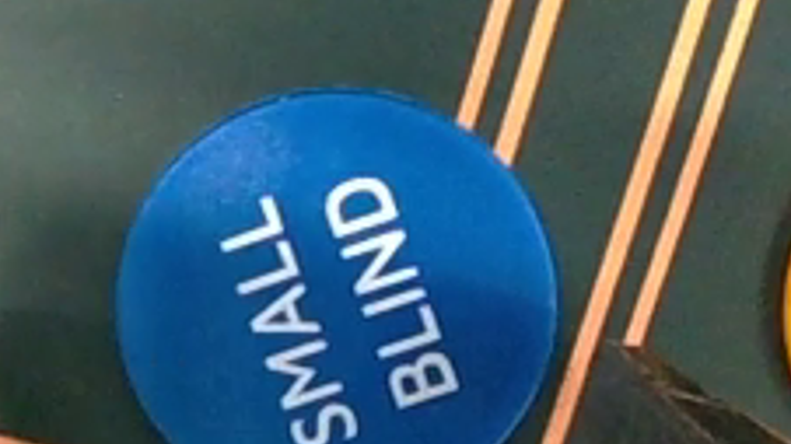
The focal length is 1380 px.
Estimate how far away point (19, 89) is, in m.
0.151
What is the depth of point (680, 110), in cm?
15.1
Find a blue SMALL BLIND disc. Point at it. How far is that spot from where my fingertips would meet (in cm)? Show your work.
Where the fingertips would meet: pixel (284, 368), depth ≈ 14.9 cm
Blue SMALL BLIND disc: pixel (337, 284), depth ≈ 15.1 cm
Ahead = object depth − fingertip depth = 15.1 − 14.9 = 0.2 cm
Right of the fingertips ≈ 0.6 cm
Down from the fingertips ≈ -0.9 cm
Distance = √(ahead² + right² + down²) = √(0.2² + 0.6² + (-0.9)²) = 1.1 cm
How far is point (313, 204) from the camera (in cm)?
14.9
